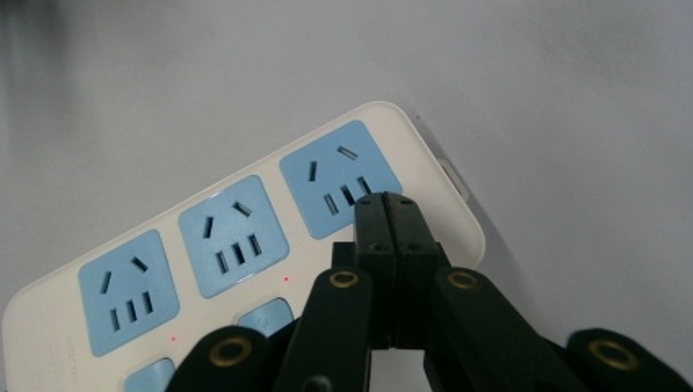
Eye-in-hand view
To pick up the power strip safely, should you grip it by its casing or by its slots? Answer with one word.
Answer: Casing
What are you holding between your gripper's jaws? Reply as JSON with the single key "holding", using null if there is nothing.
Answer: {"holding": null}
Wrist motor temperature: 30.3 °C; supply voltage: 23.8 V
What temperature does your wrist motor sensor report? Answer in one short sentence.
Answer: The wrist motor temperature is 30.3 °C.
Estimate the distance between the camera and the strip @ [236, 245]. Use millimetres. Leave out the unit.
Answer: 122
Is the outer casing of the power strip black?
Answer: No, the casing is off-white.
